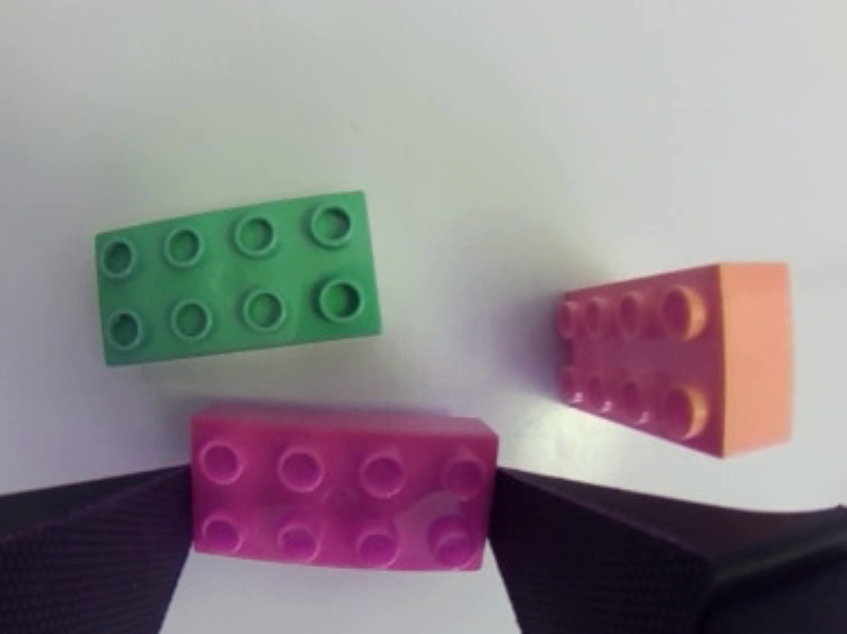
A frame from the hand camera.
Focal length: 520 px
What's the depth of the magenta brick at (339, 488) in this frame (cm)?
10.3 cm
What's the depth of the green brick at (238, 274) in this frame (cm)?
10.7 cm
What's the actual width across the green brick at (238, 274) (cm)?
3.1 cm
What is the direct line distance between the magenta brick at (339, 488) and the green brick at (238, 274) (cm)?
5.0 cm
